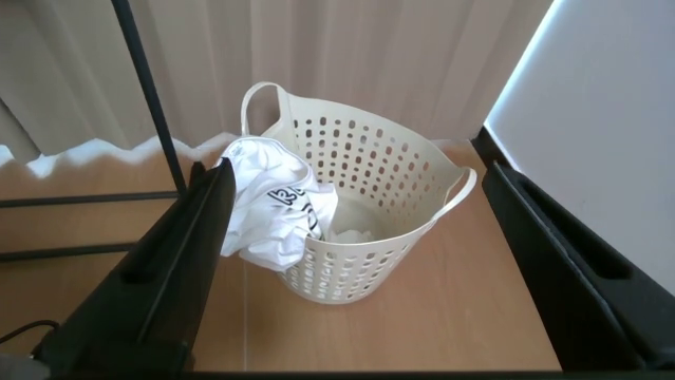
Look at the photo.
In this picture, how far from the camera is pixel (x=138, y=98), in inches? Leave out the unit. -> 37.4
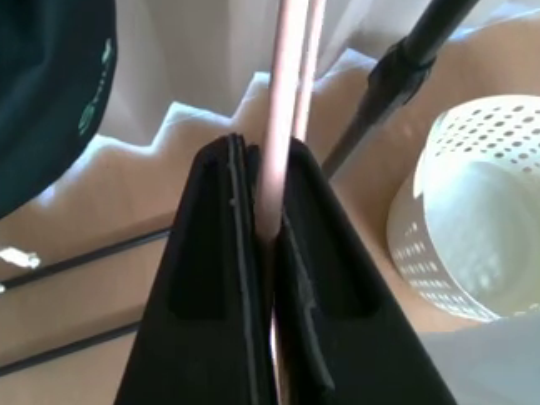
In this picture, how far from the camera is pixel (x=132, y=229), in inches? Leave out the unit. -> 45.0
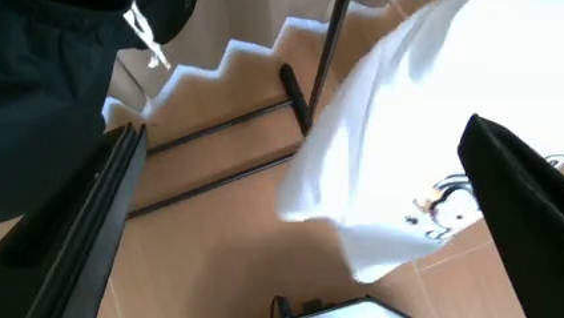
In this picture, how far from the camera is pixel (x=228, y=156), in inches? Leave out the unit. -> 51.8
